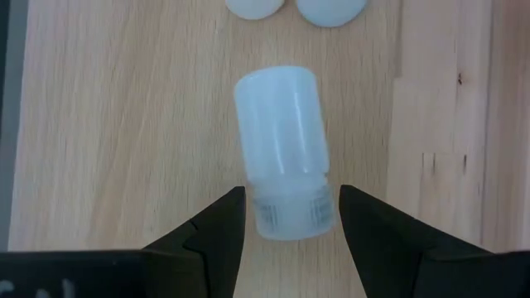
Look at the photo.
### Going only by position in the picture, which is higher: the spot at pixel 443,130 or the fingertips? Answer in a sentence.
The spot at pixel 443,130 is higher in the picture.

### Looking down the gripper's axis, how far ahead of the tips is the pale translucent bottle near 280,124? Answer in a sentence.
Only counting the approach direction, the pale translucent bottle near 280,124 is forward of the fingertip plane by 0.008m.

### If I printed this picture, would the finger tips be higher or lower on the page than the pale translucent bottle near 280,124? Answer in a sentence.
In the picture, the finger tips appear lower than the pale translucent bottle near 280,124.

